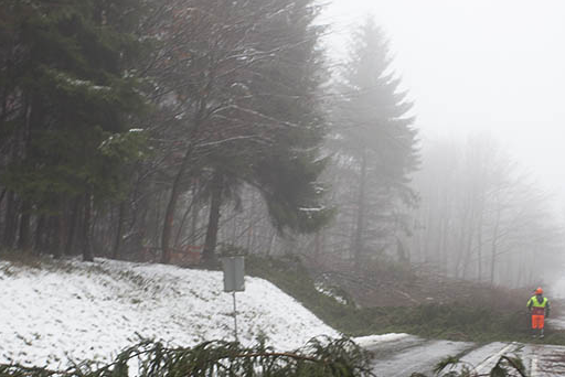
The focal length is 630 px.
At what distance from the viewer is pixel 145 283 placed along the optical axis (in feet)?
59.9

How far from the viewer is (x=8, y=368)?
6983 millimetres

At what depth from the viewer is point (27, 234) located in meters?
17.6

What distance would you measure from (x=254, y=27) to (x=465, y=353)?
42.3 ft

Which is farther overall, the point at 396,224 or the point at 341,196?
the point at 396,224

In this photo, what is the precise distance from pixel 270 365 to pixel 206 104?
59.4 ft

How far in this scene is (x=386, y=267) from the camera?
33.5 meters

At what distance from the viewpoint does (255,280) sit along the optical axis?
911 inches

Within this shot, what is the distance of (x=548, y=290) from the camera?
242ft

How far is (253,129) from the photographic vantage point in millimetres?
23588

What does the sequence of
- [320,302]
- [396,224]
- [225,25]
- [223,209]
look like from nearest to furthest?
[225,25]
[320,302]
[223,209]
[396,224]

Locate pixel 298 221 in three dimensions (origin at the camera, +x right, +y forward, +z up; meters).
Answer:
(0.65, 25.05, -1.31)

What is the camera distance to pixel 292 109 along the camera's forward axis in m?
24.8

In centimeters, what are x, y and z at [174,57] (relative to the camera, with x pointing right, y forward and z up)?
(-347, 2069, 422)

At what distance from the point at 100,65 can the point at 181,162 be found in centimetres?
623

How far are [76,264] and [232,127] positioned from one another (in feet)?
25.9

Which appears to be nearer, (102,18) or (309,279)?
(102,18)

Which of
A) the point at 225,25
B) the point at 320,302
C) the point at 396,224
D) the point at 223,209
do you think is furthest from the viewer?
the point at 396,224

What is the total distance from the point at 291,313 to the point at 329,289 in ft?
19.9

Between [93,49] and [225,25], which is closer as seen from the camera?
[93,49]

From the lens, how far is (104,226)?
83.8 ft

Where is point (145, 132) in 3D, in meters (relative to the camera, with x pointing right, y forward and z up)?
(-3.73, 17.33, 1.50)

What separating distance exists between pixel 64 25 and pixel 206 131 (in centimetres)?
687
